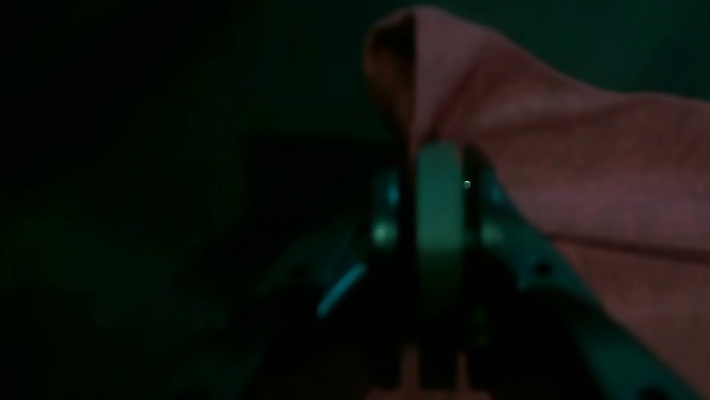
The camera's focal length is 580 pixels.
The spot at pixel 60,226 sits 178 mm from the camera.
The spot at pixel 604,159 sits 175 mm from the camera.
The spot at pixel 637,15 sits 195 mm from the camera.
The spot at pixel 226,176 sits 183 mm from the camera.
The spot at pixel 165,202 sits 181 mm from the camera.
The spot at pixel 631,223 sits 175 mm from the camera.
